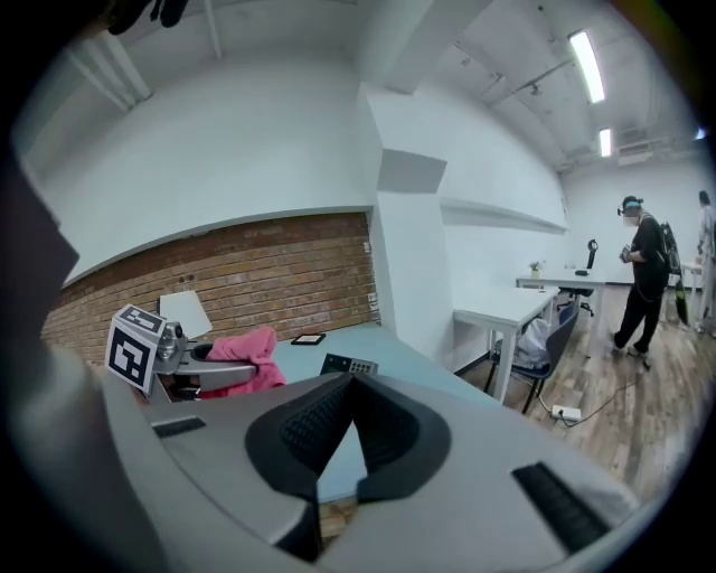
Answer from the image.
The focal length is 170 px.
Depth comparison of the point at (210, 219) and the point at (250, 276): the farther is the point at (250, 276).
Depth comparison of the point at (493, 186) and the cloth at (248, 349): the farther is the point at (493, 186).
Depth comparison of the point at (205, 325) and the point at (440, 176): the farther is the point at (440, 176).
Depth comparison of the point at (264, 157) and the point at (382, 323): the farther is the point at (382, 323).
